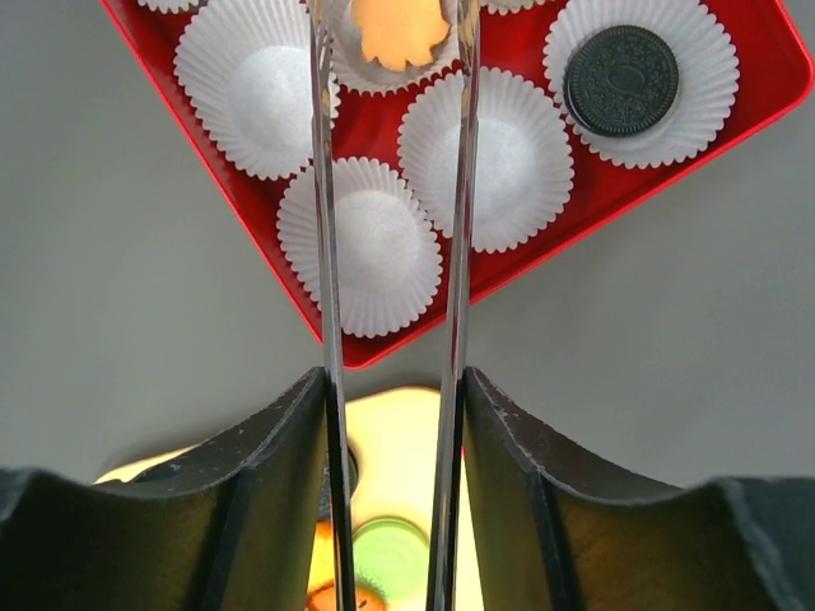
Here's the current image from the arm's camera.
(1) Does dragging the black cookie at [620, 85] leftward take it away from the middle of the image?
[A] no
[B] yes
Solution: [A]
(2) Which side of the frame, right or left, is free of the black cookie?
[A] right
[B] left
Solution: [B]
(3) To hold on to the red box at [773, 56] for as long as possible while panning, which way should the camera go, right or left?
[A] right
[B] left
Solution: [A]
(4) If the frame stays fixed, which way must the picture move to put the red box at [773, 56] in the centre, left or right?
[A] left
[B] right
Solution: [A]
